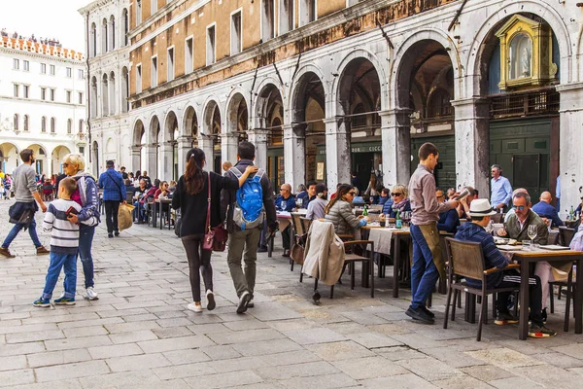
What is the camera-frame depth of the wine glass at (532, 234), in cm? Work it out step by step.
Opposite edges: (532, 224), (532, 243)
Actual span across the view ≈ 19.9 cm
Span in the image = 243 - 224 = 19 px
Focal length ≈ 650 px
Distance = focal length · actual span / span in the image = 650 · 19.9 / 19 = 680.8 cm
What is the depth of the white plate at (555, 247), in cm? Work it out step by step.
Opposite edges: (538, 247), (569, 248)
Actual span across the view ≈ 29.9 cm
Span in the image = √((569 - 538)² + (248 - 247)²) = 31 px
Distance = focal length · actual span / span in the image = 650 · 29.9 / 31 = 626.9 cm
